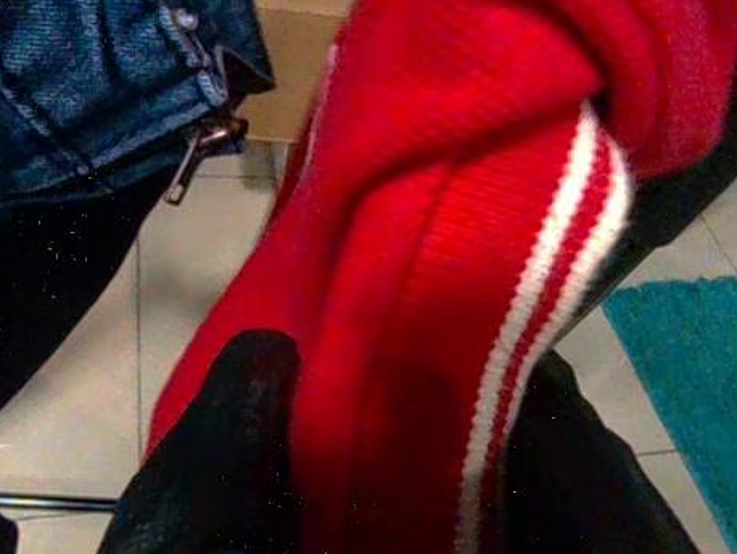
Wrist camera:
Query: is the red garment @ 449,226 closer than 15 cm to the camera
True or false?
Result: True
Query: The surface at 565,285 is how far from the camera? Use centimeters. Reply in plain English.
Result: Around 6.2 cm.
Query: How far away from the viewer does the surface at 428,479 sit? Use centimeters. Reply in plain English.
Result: 6.7 cm.
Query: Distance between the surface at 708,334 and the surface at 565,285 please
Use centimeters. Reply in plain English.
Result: About 106.6 cm, straight-line.
